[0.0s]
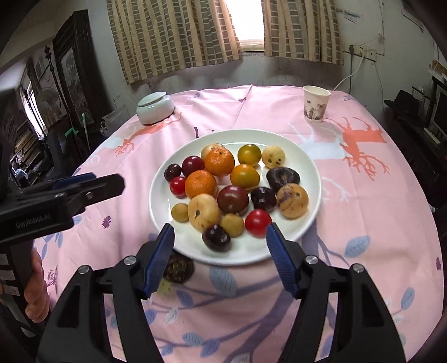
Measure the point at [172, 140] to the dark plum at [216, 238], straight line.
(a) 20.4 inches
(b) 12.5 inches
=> b
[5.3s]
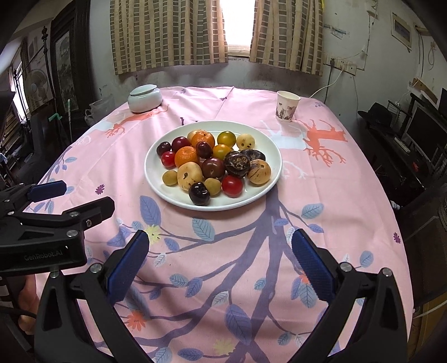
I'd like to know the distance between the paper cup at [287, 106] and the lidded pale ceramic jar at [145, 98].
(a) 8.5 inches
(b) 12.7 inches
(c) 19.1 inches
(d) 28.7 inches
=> c
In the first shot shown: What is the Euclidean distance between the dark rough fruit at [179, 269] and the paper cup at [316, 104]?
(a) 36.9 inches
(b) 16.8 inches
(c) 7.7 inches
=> b
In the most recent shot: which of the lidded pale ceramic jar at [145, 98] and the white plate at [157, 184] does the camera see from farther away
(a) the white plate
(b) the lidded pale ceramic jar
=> b
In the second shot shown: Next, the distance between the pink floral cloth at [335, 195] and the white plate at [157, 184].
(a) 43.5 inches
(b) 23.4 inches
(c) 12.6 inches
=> c
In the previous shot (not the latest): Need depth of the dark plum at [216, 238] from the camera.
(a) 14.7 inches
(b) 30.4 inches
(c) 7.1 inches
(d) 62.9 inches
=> c
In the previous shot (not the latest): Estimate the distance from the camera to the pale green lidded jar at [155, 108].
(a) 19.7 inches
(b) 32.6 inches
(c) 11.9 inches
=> a
